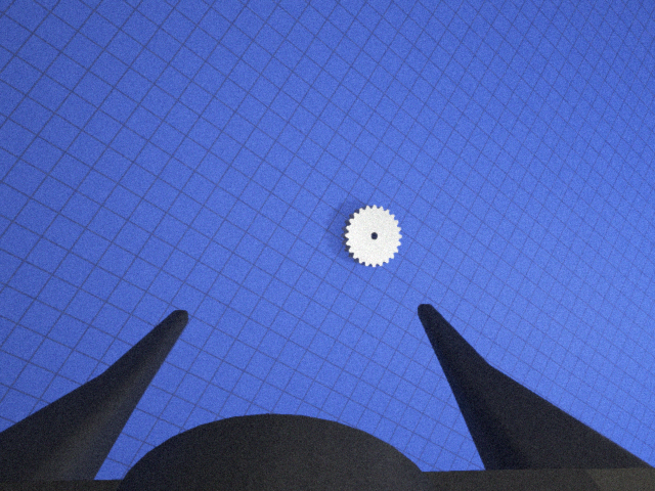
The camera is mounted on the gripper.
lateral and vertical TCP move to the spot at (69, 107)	15.4 cm left, 7.9 cm up
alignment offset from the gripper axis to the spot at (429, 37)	10.0 cm right, 13.7 cm up
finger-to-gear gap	16.4 cm
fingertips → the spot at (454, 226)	23.0 cm
